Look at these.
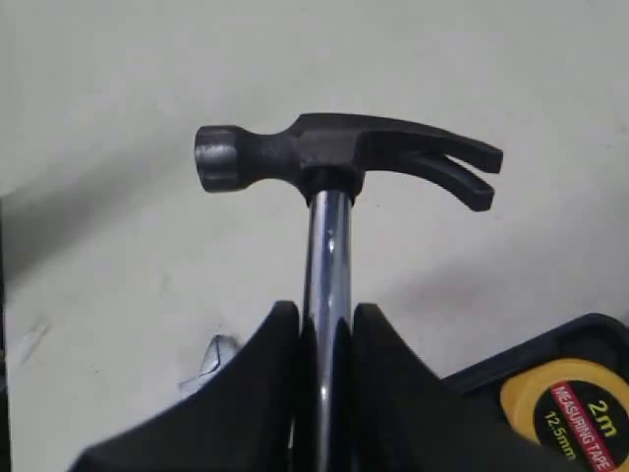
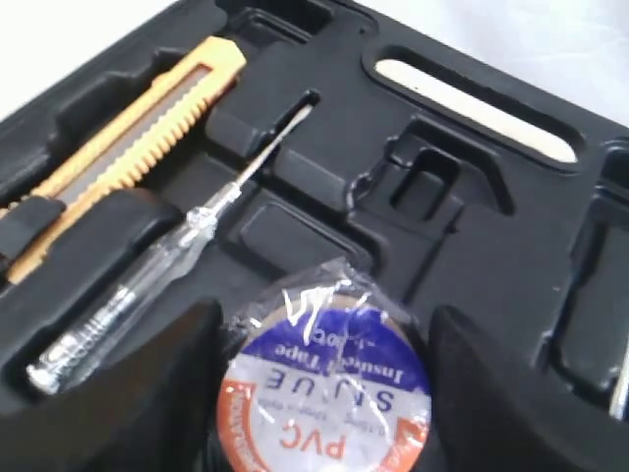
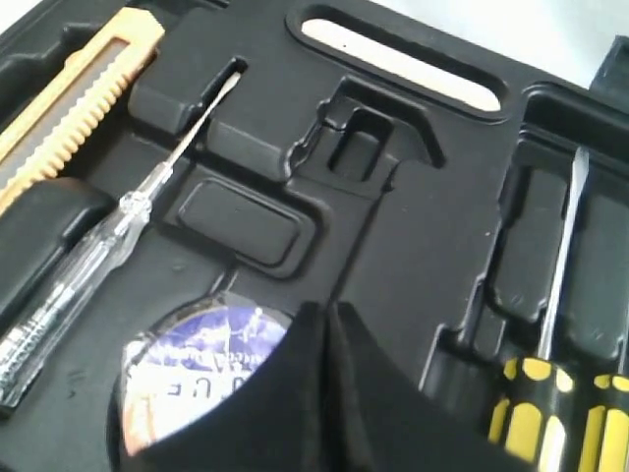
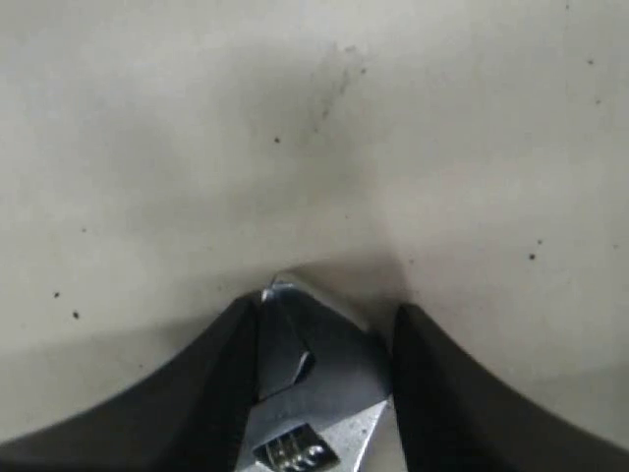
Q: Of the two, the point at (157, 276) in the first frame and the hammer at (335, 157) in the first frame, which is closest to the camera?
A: hammer at (335, 157) in the first frame
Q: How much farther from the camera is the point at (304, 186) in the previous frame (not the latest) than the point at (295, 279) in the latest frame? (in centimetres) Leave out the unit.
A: 7.4
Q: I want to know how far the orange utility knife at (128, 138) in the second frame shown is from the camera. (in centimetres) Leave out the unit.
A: 18.8
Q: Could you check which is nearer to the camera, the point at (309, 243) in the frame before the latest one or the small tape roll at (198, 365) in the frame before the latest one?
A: small tape roll at (198, 365) in the frame before the latest one
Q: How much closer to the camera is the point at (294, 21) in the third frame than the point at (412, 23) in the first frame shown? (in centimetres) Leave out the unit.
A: 15.7
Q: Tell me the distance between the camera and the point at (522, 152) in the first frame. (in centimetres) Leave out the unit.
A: 30.5
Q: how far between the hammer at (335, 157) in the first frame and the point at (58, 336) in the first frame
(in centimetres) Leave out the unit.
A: 36.1
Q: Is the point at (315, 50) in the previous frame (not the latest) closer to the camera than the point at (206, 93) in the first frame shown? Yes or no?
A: Yes
